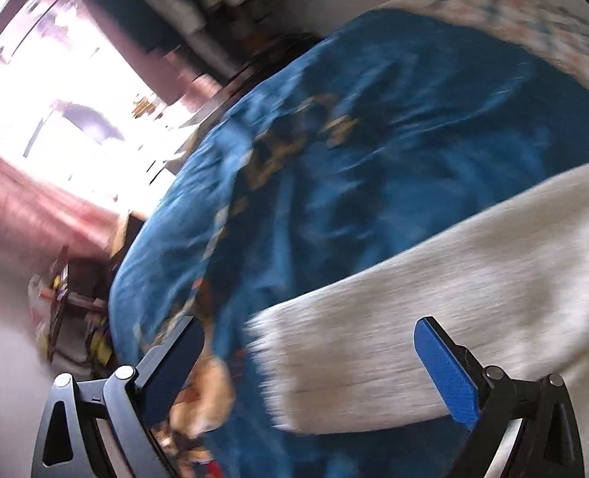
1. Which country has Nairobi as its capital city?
Nairobi is the capital city of Kenya.
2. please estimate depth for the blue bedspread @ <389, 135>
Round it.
The camera depth at the blue bedspread @ <389, 135> is 27 cm.
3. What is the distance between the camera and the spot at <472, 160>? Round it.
From the lens, the spot at <472, 160> is about 22 cm away.
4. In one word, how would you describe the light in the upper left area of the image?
Overexposed
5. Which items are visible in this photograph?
A pale cloth on a blue patterned fabric, a chair, pinkish curtains beside a bright window, and two dark gripper fingers are visible.
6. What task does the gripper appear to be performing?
The gripper appears to be approaching the pale cloth, possibly to grasp or fold it.
